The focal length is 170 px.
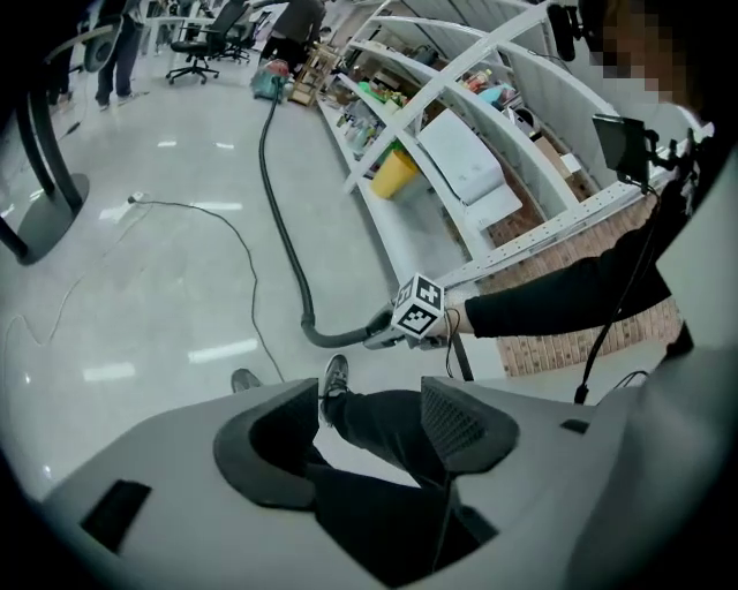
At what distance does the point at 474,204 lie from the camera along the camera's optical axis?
750 millimetres

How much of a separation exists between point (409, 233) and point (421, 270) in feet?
0.976

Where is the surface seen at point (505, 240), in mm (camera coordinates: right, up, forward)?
(983, 400, 1064)

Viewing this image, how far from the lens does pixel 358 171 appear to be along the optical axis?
1118mm

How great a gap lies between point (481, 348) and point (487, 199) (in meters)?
1.172

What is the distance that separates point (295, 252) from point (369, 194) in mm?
683

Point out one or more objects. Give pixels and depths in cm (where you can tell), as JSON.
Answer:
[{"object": "teal vacuum cleaner", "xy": [271, 80]}, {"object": "white shelving", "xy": [446, 219], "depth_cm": 135.0}]

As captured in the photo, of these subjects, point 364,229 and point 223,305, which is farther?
point 364,229

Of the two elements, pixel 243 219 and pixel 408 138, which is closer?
pixel 243 219

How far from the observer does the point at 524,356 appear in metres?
1.081

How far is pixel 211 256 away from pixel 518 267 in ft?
5.870

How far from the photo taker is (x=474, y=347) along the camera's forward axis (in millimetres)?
1355

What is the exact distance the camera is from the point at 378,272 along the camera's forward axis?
111.0 centimetres

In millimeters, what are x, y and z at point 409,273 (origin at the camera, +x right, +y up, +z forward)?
(237, 129, 1045)

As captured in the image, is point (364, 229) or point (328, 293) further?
point (364, 229)

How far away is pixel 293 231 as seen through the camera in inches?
33.39

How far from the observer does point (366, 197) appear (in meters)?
1.119

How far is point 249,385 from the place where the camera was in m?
0.484
